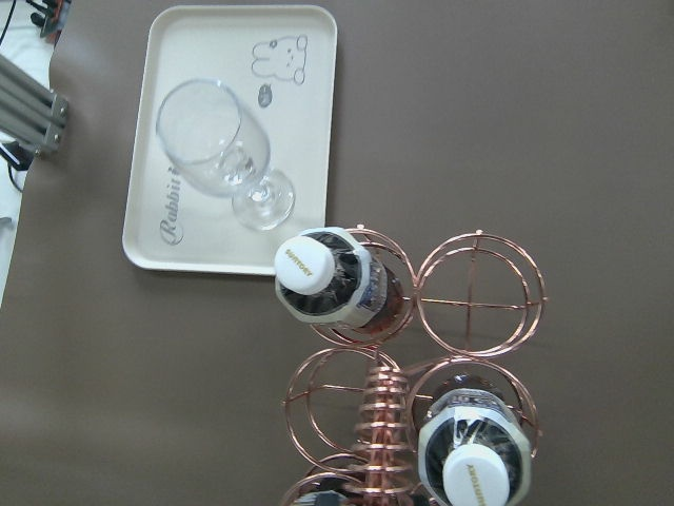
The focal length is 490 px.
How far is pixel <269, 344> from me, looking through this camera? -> 0.496 m
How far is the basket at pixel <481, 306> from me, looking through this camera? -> 0.477 m
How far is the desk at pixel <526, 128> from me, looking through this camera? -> 0.493 m
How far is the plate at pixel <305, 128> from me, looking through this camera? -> 0.514 m
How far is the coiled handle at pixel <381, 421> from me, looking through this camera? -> 0.337 m
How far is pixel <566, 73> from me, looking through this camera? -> 0.495 m
